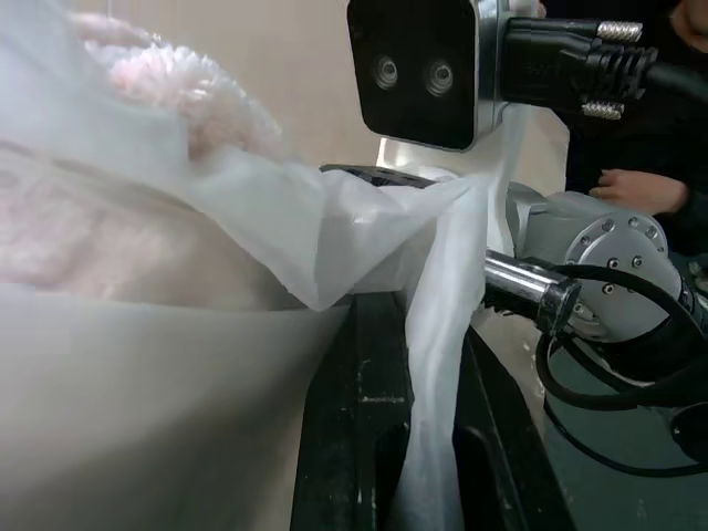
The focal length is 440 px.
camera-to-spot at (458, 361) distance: 6.6 centimetres.
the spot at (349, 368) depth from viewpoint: 6.6 centimetres.
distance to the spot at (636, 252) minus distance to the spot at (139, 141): 12.6 centimetres.
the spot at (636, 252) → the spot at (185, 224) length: 19.9 centimetres.
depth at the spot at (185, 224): 6.8 centimetres.
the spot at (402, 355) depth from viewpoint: 6.7 centimetres.
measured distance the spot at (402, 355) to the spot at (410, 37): 8.2 centimetres.
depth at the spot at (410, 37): 10.8 centimetres.
